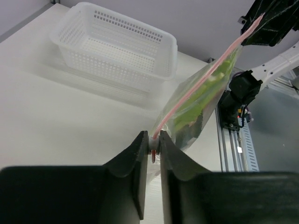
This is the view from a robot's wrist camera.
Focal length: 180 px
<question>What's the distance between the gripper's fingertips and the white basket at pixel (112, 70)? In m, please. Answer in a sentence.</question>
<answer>The straight-line distance between the gripper tips and the white basket at pixel (112, 70) is 0.398 meters.</answer>
